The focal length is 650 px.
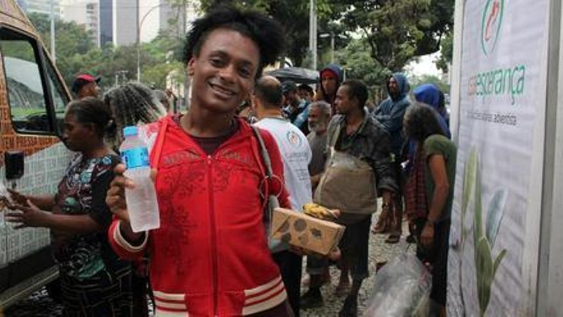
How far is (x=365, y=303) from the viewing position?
5.50 m

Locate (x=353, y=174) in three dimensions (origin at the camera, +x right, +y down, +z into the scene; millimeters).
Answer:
(555, 123, 5027)

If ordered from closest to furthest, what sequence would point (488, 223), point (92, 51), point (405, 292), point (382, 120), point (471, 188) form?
point (488, 223)
point (471, 188)
point (405, 292)
point (382, 120)
point (92, 51)

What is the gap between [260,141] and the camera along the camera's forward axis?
222 cm

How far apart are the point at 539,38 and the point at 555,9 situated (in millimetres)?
124

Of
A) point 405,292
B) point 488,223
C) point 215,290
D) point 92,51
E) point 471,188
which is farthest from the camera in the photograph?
point 92,51

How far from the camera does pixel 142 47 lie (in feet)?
249

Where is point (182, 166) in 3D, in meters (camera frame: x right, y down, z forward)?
(-0.31, 0.03, 2.03)

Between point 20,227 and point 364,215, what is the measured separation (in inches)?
109

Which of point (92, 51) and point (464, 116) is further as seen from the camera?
point (92, 51)

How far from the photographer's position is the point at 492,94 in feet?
9.11

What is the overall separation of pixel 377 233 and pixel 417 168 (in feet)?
9.51

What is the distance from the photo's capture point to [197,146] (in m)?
2.09

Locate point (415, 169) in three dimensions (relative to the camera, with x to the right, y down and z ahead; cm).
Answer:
(96, 8, 468)

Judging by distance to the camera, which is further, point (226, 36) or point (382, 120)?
point (382, 120)

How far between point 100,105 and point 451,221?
222 cm

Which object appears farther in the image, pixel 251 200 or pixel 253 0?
pixel 253 0

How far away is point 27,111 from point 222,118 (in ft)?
9.53

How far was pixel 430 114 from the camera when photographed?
4.61 metres

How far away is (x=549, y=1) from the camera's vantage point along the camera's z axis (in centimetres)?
194

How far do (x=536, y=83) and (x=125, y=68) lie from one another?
69.5 metres

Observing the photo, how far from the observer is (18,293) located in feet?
13.9

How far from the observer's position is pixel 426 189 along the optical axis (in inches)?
179
